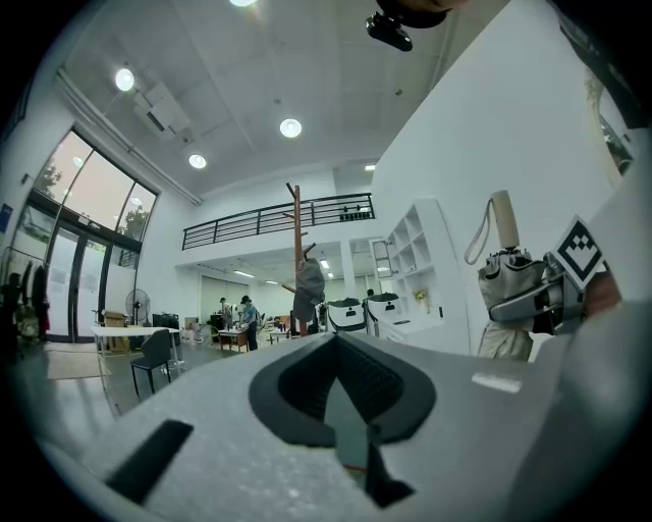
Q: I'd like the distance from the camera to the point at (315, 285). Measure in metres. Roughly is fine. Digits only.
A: 0.6
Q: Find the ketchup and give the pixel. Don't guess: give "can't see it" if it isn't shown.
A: can't see it
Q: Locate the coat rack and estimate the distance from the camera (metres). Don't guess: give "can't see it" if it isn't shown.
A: (297, 254), 0.7 m
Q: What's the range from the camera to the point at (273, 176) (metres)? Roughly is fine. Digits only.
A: 4.3
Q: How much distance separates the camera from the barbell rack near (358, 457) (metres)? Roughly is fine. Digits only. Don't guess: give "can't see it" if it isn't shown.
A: can't see it
